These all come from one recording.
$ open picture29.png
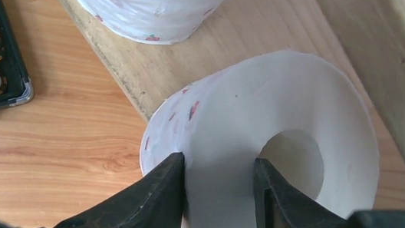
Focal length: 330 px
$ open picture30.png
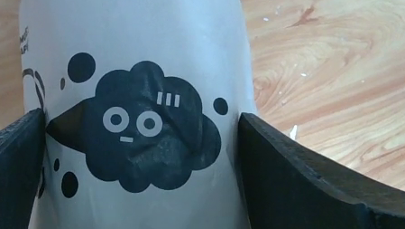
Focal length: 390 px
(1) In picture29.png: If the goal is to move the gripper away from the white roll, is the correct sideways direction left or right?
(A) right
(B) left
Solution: B
